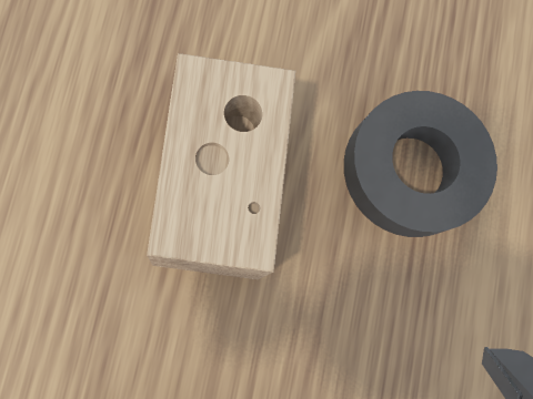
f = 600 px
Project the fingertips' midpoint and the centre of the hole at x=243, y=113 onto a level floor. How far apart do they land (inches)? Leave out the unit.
3.5

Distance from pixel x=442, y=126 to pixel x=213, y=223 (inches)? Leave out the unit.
4.9

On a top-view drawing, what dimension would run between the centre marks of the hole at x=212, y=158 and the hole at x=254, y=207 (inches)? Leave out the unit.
1.0

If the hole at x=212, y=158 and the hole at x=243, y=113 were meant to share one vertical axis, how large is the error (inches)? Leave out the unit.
0.9

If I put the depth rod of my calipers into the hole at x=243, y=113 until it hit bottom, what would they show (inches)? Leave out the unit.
1.0

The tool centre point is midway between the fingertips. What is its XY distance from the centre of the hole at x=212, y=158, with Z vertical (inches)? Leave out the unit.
2.7

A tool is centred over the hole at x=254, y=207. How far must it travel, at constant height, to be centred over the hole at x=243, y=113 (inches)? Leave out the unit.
1.5

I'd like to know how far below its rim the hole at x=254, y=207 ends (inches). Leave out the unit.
0.2

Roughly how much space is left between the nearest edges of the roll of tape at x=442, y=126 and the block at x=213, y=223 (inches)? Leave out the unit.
1.4

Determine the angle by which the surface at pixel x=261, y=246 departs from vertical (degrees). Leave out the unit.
90

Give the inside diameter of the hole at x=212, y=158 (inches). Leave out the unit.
0.5

